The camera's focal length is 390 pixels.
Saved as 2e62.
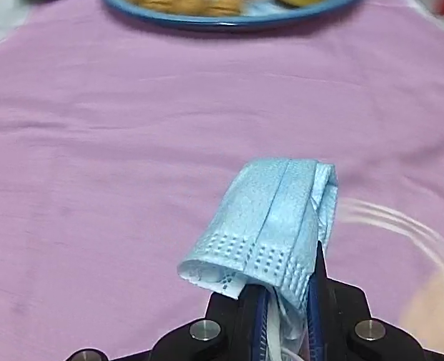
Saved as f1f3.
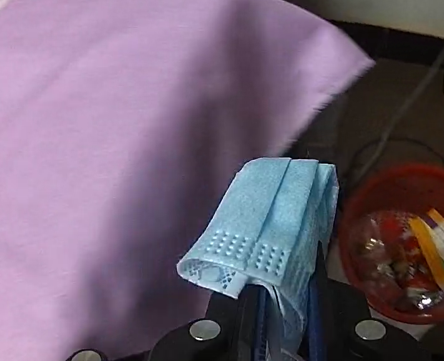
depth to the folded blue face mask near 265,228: 10.4 cm
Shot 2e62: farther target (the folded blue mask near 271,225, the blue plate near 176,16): the blue plate
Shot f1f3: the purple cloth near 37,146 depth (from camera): 16.9 cm
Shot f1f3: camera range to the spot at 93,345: 12.5 cm
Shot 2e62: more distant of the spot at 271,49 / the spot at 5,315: the spot at 271,49
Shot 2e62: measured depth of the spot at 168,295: 20.2 cm
